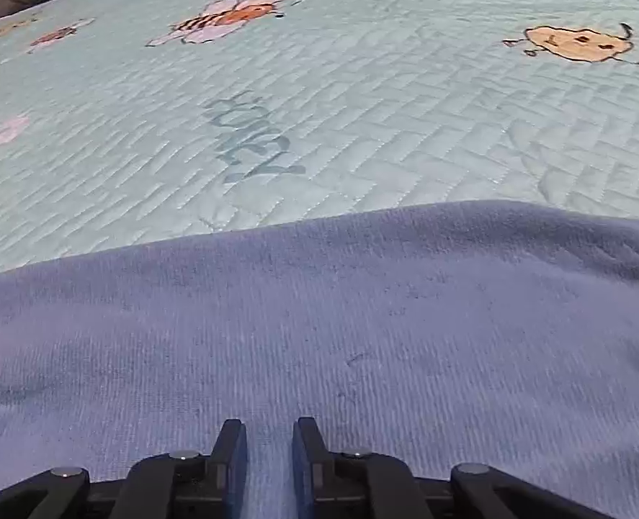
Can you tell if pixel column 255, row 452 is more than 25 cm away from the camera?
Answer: no
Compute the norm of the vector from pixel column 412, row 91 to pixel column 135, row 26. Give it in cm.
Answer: 40.9 cm
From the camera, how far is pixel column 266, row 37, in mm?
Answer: 434 mm
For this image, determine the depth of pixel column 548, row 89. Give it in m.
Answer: 0.302 m
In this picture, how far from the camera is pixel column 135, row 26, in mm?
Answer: 567 mm
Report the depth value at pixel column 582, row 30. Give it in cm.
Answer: 38.1 cm
